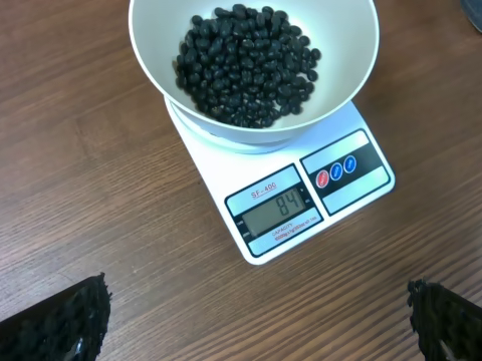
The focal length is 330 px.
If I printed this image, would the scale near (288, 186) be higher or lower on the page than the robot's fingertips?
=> Higher
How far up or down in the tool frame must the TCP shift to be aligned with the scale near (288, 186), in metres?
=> 0.053 down
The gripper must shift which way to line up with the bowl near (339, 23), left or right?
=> right
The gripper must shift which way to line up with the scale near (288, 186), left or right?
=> right
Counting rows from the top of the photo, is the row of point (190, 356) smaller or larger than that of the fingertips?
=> Larger
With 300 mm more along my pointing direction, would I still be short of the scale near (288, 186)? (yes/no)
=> No
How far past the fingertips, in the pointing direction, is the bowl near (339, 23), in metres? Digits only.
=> 0.221
